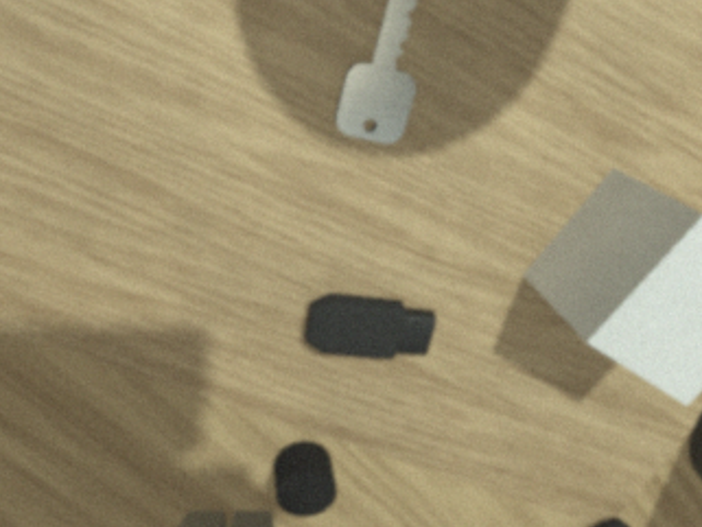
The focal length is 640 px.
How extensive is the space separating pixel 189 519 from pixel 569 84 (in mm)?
167

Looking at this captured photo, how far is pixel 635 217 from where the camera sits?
19.1 cm

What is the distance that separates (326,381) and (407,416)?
3.6 cm

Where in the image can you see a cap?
(305, 479)

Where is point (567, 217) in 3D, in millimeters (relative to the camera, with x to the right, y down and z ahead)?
(71, -15, 215)

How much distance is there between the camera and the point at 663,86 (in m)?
0.202

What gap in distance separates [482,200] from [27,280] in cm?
14.5

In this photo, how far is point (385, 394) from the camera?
23.3cm

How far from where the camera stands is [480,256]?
0.216 meters

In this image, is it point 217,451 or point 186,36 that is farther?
point 217,451

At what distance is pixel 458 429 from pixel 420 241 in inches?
3.19

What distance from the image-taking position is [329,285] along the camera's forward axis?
0.692 ft

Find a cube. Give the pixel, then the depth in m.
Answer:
(657, 285), 0.177 m

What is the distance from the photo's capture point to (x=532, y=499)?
267mm

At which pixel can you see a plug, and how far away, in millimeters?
(368, 326), 208 millimeters

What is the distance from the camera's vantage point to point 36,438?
218mm

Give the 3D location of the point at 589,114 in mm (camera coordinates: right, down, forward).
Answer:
(73, -45, 202)

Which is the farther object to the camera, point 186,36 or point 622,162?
point 622,162

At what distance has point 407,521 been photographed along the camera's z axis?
0.263 metres

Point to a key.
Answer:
(381, 79)
